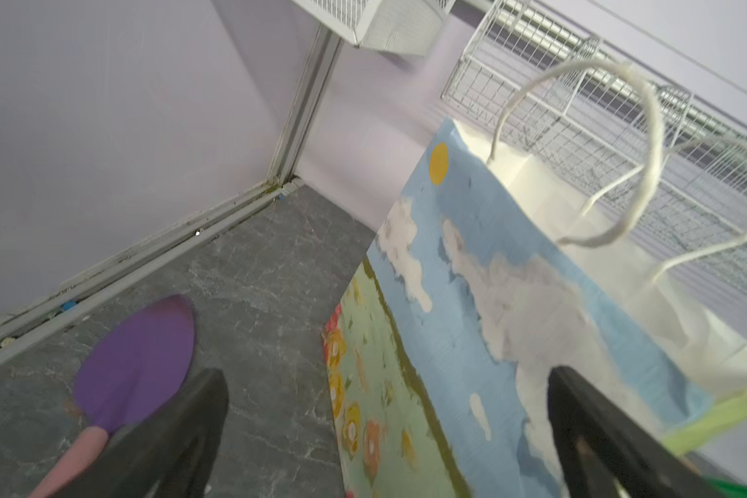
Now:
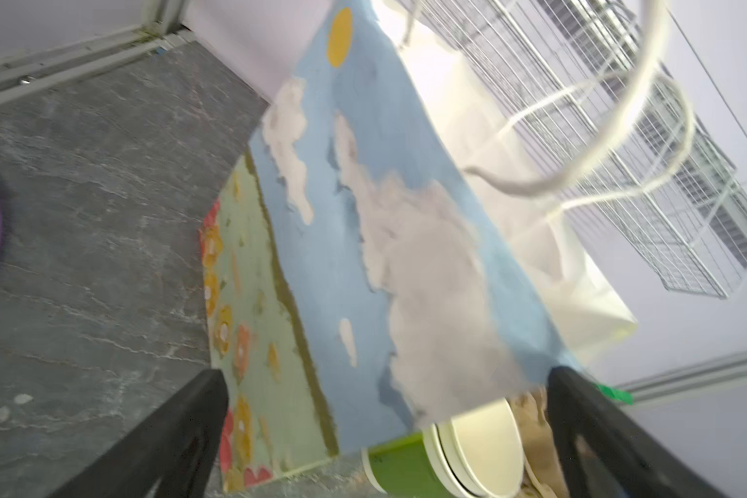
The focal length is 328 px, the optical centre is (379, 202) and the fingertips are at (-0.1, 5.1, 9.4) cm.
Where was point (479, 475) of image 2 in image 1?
out of view
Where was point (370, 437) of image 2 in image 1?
out of view
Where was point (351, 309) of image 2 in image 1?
[478, 383]
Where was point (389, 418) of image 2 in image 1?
[534, 490]
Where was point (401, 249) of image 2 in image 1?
[515, 318]
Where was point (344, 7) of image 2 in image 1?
[439, 142]
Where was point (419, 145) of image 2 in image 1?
[516, 229]
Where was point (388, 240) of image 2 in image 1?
[502, 313]
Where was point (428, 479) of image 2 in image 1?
out of view
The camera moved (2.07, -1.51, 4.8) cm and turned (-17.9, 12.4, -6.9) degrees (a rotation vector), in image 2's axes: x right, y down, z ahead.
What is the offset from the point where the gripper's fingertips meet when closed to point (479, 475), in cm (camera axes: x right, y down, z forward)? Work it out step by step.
Same point in image 1: out of view, so can't triangulate
Depth by eye ≈ 25.7 cm
Right of the camera ≈ 7.9 cm
Down from the camera ≈ 20.0 cm
Offset = (right, down, depth) - fingertips = (7.9, 20.0, 25.7) - (-0.1, 5.1, 9.4) = (8.0, 14.9, 16.3) cm
Is that point where the fingertips would close? no
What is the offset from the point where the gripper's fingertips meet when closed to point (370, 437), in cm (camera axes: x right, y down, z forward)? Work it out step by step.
Same point in image 1: out of view, so can't triangulate
Depth by eye ≈ 15.0 cm
Right of the camera ≈ -0.4 cm
Down from the camera ≈ 10.1 cm
Offset = (right, down, depth) - fingertips = (-0.4, 10.1, 15.0) - (-0.1, 5.1, 9.4) = (-0.3, 5.0, 5.6) cm
Is that point where the fingertips would close? no
